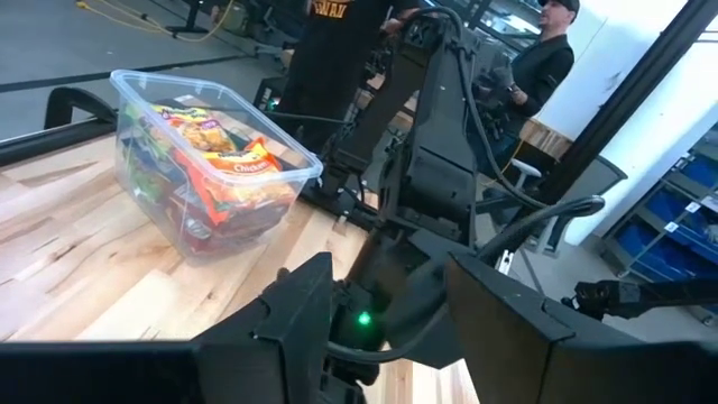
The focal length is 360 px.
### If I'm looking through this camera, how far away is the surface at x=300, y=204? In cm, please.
Depth: 70.6 cm.

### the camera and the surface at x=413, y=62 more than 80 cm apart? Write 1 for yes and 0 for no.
0

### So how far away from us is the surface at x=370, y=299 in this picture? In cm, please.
The camera is 28.5 cm from the surface at x=370, y=299.

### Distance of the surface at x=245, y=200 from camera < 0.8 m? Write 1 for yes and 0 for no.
1

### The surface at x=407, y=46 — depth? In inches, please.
Approximately 17.1 in.

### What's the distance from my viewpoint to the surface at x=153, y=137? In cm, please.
Estimated at 45.1 cm.

